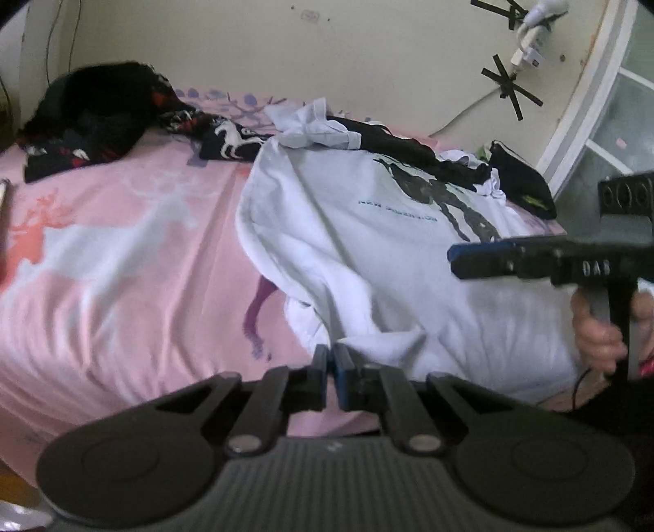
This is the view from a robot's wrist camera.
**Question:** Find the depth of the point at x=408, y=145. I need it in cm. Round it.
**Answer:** 42 centimeters

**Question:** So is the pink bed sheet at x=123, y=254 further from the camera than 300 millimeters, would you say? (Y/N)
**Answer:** N

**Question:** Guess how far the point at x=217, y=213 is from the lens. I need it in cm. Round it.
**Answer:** 22 centimeters

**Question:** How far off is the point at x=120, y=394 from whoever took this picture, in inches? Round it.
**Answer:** 4 inches

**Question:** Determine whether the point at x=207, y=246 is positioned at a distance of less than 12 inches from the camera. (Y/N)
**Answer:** Y

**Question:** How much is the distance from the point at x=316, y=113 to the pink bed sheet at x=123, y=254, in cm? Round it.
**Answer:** 36 centimeters

